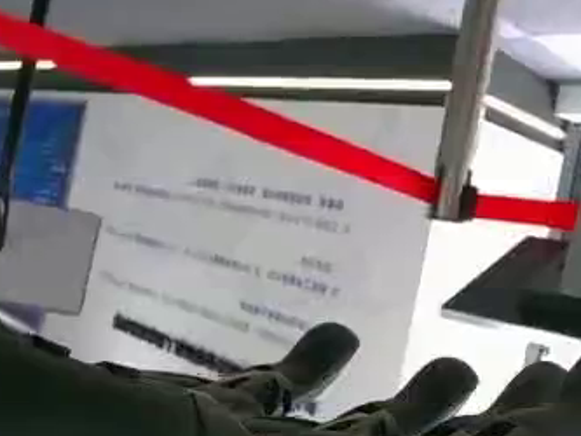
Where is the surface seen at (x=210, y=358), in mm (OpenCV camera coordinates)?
(-412, 763, 4222)

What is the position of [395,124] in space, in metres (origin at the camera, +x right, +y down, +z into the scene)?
(0.481, -0.421, 3.404)

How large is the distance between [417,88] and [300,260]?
3.420ft

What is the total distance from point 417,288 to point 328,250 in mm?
578

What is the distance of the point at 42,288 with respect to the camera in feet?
4.676

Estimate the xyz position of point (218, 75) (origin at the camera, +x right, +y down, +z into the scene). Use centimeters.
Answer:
(-37.9, -80.6, 447.0)

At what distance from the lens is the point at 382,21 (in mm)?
3338

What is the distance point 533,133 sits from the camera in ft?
12.161

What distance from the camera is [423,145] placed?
10.685ft

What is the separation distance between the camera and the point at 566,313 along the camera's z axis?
944mm

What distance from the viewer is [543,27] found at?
2897mm

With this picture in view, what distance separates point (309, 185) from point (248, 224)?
1.547ft

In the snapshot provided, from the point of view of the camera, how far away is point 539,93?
3.652 meters

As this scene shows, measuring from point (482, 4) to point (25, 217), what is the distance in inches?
36.03

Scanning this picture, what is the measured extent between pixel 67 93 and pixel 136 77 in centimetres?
496.5

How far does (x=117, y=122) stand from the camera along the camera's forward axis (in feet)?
17.040

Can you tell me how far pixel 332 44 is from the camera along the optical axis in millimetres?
3823
